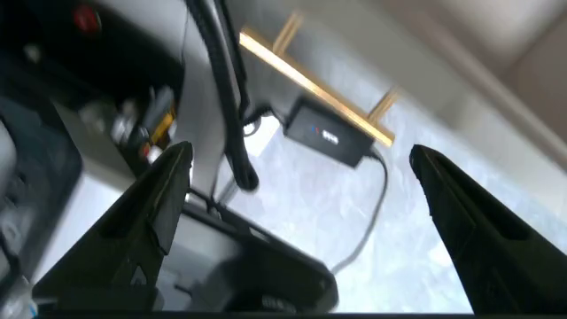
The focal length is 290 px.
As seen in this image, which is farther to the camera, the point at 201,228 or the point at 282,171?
the point at 282,171

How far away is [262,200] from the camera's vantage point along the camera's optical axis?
31.92 inches

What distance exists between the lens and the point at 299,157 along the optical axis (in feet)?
2.394

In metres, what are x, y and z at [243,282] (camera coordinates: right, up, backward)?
(-0.036, -0.118, -0.275)

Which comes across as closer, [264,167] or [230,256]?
[230,256]

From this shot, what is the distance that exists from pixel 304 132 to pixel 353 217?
0.346 m

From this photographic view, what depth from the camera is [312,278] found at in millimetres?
298

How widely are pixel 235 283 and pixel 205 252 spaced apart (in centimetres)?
4.1

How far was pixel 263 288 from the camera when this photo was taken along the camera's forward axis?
0.279 metres

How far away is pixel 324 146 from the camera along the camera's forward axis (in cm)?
68.5

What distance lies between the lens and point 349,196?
31.66 inches

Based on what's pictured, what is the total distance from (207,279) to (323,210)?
1.984ft

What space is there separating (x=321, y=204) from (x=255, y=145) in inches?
10.69

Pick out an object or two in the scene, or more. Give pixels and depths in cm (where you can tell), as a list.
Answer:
- black box (323, 132): 66.4 cm
- gold handle (314, 83)

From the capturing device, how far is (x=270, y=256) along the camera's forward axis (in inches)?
11.19

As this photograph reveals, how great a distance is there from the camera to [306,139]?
2.221 feet

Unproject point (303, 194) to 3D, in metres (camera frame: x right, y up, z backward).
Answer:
(0.063, -0.100, -0.810)
